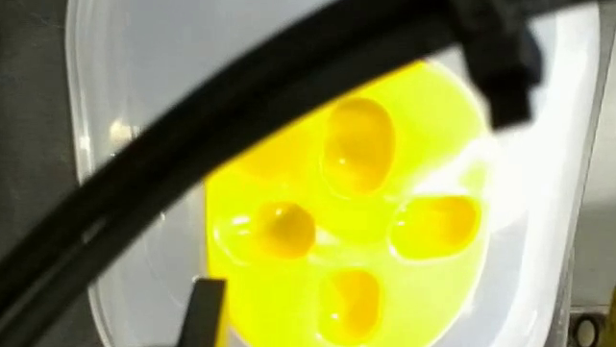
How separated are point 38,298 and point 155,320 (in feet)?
0.497

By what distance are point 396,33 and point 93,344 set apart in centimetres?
28.7

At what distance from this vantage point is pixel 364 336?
0.735 feet

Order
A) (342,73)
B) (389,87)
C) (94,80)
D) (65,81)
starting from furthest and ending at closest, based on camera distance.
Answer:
(65,81), (94,80), (389,87), (342,73)

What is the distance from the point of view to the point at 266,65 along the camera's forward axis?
10.4cm

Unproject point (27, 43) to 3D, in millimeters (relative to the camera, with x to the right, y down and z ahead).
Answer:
(-116, -53, 295)

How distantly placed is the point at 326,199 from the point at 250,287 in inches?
1.51

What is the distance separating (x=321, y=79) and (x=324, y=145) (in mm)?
106

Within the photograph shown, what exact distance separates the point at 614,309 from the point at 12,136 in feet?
0.821

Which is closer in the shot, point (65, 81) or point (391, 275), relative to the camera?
point (391, 275)

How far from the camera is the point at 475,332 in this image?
0.922 feet

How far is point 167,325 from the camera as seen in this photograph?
0.842 ft

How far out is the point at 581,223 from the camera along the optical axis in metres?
1.381

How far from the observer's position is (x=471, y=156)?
8.47 inches

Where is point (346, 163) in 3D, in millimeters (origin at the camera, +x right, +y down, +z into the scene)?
(11, -3, 213)

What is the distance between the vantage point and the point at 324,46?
10.3 centimetres

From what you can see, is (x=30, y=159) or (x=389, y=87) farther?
(x=30, y=159)

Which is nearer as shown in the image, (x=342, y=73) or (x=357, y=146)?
(x=342, y=73)

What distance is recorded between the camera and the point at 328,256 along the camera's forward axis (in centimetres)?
21.5

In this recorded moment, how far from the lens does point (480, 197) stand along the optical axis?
0.715 feet

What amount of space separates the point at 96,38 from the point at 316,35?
0.489 feet

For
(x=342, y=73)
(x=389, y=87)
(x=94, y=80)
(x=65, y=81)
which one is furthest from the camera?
(x=65, y=81)

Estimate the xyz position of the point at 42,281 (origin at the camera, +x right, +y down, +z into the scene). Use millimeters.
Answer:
(-42, 17, 110)
